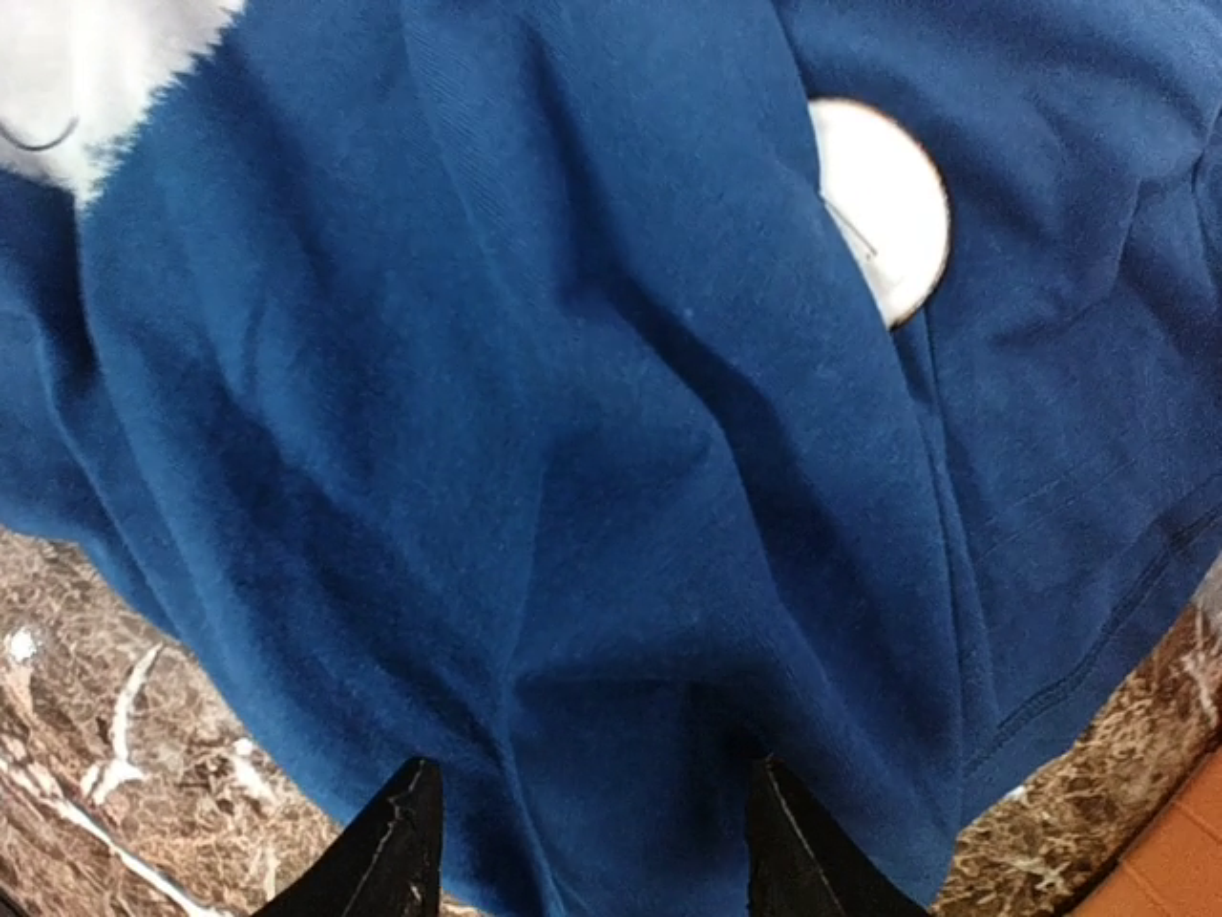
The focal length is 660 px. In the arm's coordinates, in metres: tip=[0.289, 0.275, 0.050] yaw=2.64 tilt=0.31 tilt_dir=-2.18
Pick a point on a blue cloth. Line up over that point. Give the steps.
Blue cloth: at (455, 373)
Going straight down, the gripper lands at: (595, 775)
Gap right in the image ≈ -0.023 m
Gap up in the image ≈ 0.064 m
Image right, in the arm's axes = (cos(yaw), sin(yaw)) = (cos(2.64), sin(2.64)) = (-0.877, 0.481)
Image up, in the arm's axes = (-sin(yaw), cos(yaw)) = (-0.481, -0.877)
Move = gap right · image right + gap up · image up = -0.023 · (-0.877, 0.481) + 0.064 · (-0.481, -0.877) = (-0.011, -0.067) m
Goal = tip + move = (0.289, 0.275) + (-0.011, -0.067) = (0.278, 0.208) m
Distance to move = √((-0.011)² + (-0.067)²) = 0.068 m
Lined up already (within 0.02 m)? 0.068 ≥ 0.02, so no
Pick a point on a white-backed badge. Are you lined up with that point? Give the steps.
White-backed badge: at (881, 182)
Going straight down, the gripper lands at: (595, 775)
Gap right in the image ≈ 0.053 m
Gap up in the image ≈ 0.100 m
Image right, in the arm's axes = (cos(yaw), sin(yaw)) = (cos(2.64), sin(2.64)) = (-0.877, 0.481)
Image up, in the arm's axes = (-sin(yaw), cos(yaw)) = (-0.481, -0.877)
Move = gap right · image right + gap up · image up = 0.053 · (-0.877, 0.481) + 0.100 · (-0.481, -0.877) = (-0.095, -0.062) m
Goal = tip + move = (0.289, 0.275) + (-0.095, -0.062) = (0.194, 0.213) m
Distance to move = √((-0.095)² + (-0.062)²) = 0.113 m
Lined up (within 0.02 m)? 0.113 ≥ 0.02, so no
